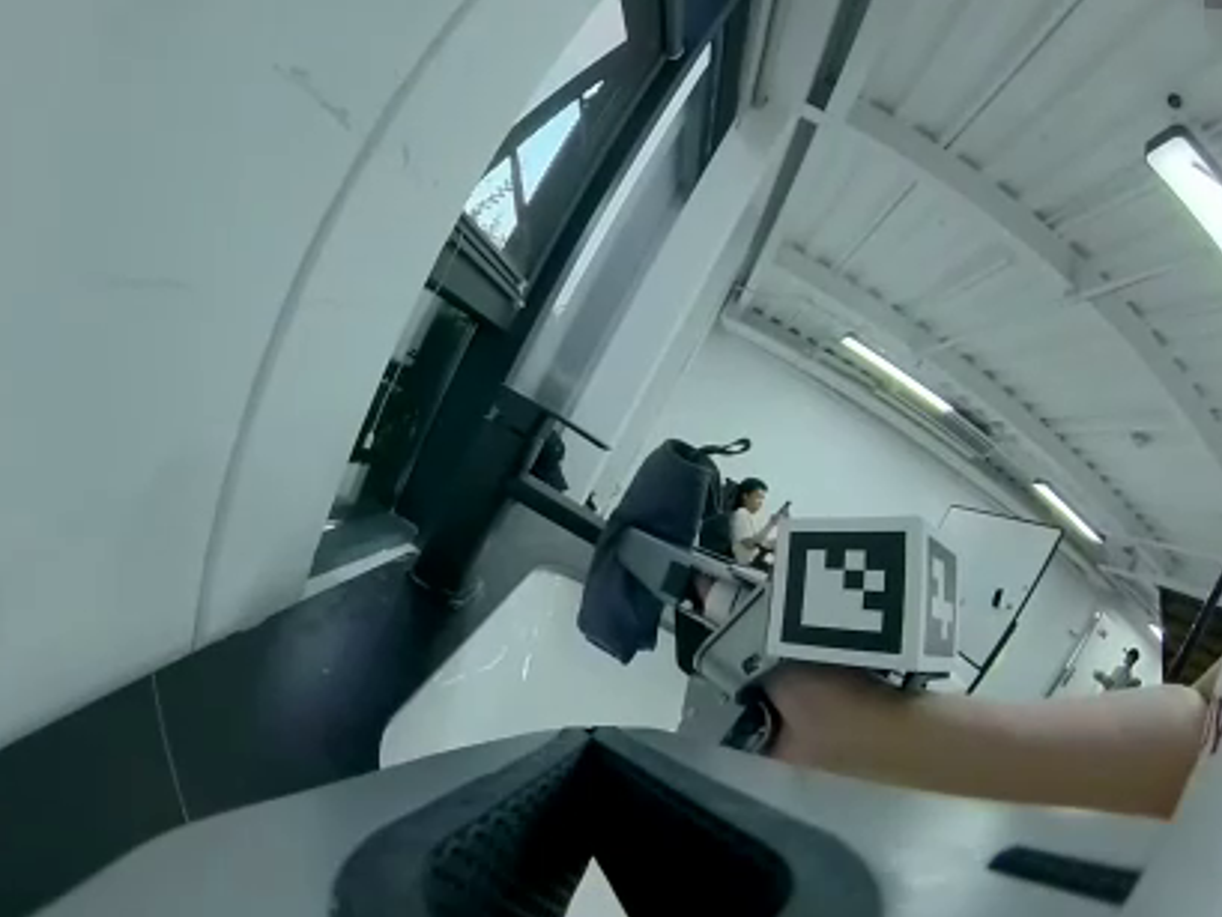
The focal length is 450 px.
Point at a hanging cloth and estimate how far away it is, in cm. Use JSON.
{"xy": [628, 583], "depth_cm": 29.5}
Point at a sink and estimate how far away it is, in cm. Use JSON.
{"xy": [506, 670], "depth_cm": 35.2}
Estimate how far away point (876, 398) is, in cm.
394.7
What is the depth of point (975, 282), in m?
2.213
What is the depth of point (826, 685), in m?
0.185
